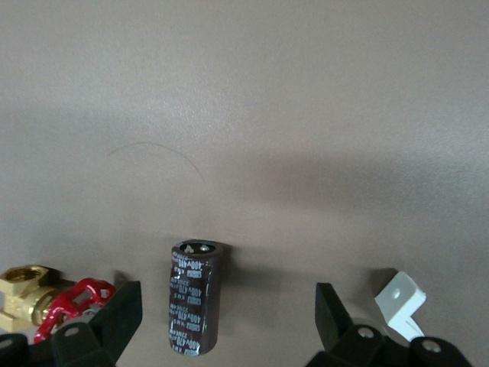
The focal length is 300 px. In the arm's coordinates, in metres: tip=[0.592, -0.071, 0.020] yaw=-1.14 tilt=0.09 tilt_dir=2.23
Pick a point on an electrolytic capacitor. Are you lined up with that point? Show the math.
Electrolytic capacitor: at (192, 297)
Going straight down, the gripper lands at: (234, 278)
Error right in the image ≈ -0.021 m
Error up in the image ≈ 0.001 m
Image right, in the arm's axes = (cos(yaw), sin(yaw)) = (cos(-1.14), sin(-1.14)) = (0.418, -0.909)
Image up, in the arm's axes = (-sin(yaw), cos(yaw)) = (0.909, 0.418)
Move = error right × image right + error up × image up = -0.021 × (0.418, -0.909) + 0.001 × (0.909, 0.418) = (-0.008, 0.020) m
New position = tip + move = (0.592, -0.071) + (-0.008, 0.020) = (0.584, -0.051) m
Distance to move = √((-0.008)² + 0.020²) = 0.022 m
Lined up (within 0.02 m)? 0.022 ≥ 0.02, so no
